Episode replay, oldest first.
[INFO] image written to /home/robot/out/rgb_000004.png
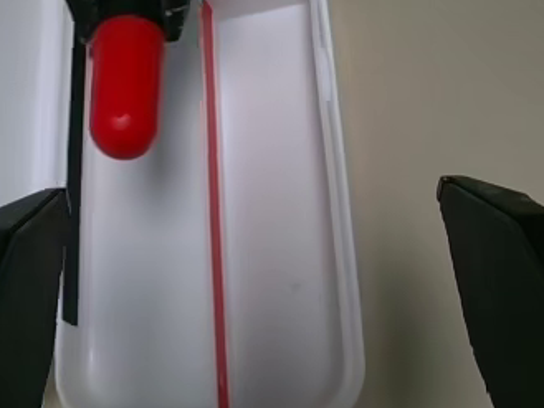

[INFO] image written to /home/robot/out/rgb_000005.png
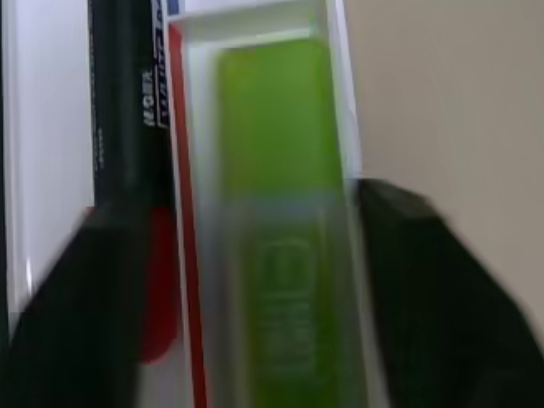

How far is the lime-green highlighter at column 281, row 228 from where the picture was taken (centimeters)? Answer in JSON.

{"answer_cm": 14}

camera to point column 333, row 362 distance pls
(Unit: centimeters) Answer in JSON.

{"answer_cm": 14}

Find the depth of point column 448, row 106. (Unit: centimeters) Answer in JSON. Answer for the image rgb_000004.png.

{"answer_cm": 20}

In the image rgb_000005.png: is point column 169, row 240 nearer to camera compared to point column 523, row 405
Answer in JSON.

{"answer": false}

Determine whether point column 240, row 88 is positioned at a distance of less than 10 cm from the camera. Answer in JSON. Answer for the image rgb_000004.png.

{"answer": false}

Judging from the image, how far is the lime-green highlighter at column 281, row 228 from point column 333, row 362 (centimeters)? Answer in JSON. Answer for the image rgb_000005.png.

{"answer_cm": 3}

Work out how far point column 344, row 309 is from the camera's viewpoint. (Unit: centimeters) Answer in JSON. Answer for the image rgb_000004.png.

{"answer_cm": 18}

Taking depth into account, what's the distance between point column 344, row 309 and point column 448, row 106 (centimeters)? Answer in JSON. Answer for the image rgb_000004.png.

{"answer_cm": 7}

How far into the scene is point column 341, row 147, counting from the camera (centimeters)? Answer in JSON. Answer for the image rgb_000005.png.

{"answer_cm": 14}

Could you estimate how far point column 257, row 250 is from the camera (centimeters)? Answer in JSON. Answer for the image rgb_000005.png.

{"answer_cm": 14}

